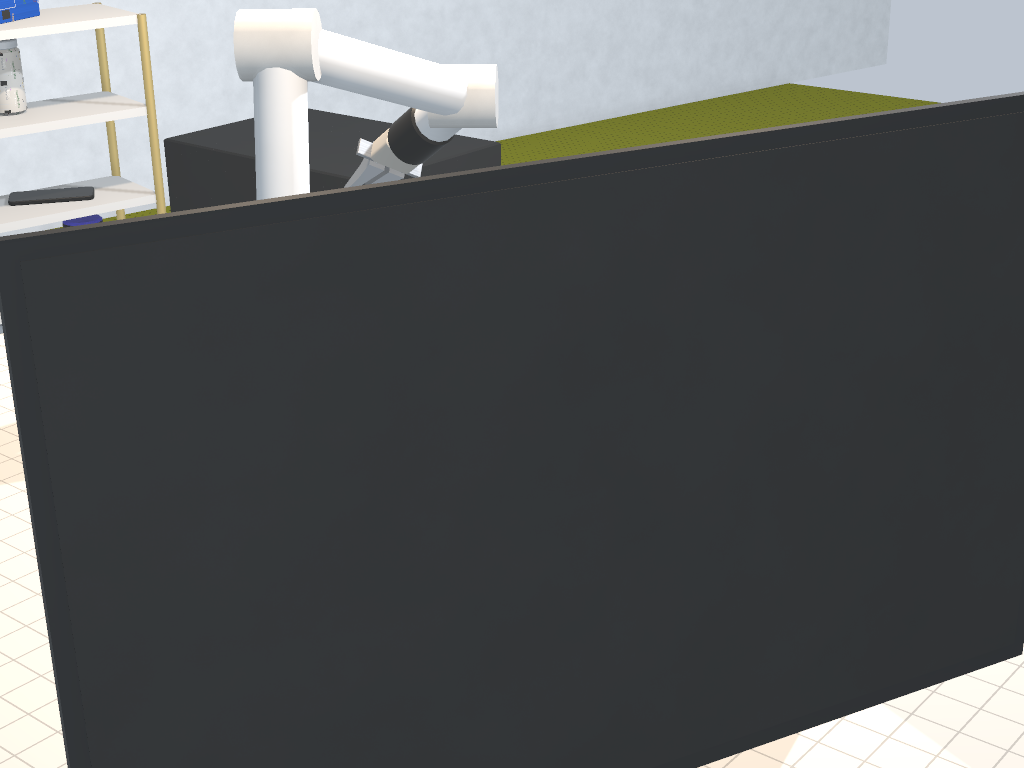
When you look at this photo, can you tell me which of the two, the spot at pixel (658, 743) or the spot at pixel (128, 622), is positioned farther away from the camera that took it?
The spot at pixel (658, 743).
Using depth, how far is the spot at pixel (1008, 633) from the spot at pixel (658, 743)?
25.8 cm.
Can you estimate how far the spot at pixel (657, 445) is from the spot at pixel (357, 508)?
16.3 cm.
